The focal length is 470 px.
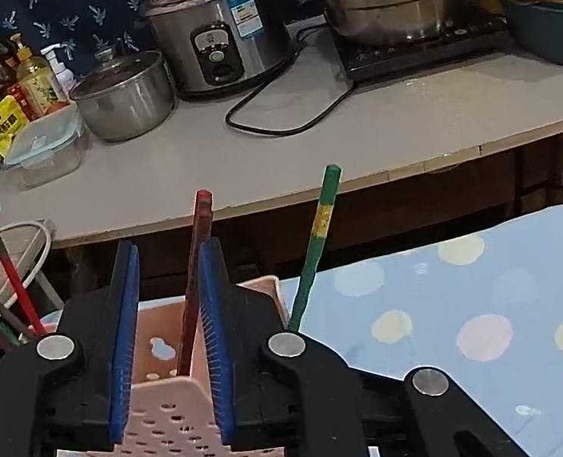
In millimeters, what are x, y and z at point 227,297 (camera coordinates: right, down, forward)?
(-11, 14, 98)

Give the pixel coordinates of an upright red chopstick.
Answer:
[194, 275]

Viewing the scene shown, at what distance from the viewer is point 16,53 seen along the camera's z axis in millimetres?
858

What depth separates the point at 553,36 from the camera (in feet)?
1.805

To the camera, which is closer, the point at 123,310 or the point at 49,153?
the point at 123,310

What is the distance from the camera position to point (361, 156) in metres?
0.566

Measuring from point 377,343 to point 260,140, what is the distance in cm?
36.4

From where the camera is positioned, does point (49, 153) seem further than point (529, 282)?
Yes

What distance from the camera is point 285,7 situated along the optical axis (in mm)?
981

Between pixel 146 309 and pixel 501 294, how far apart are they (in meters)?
0.301

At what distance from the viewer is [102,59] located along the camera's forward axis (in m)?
0.757

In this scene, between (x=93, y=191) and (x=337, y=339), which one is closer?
(x=337, y=339)

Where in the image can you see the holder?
[175, 418]

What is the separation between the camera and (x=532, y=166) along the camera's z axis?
0.677m

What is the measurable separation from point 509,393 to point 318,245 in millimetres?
207

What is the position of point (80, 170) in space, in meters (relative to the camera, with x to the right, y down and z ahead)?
(-0.340, -0.094, 0.748)

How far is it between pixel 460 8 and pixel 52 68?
33.19 inches

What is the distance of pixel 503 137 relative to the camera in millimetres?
509

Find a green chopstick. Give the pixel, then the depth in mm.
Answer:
(315, 244), 265 mm

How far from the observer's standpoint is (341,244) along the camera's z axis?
0.706m
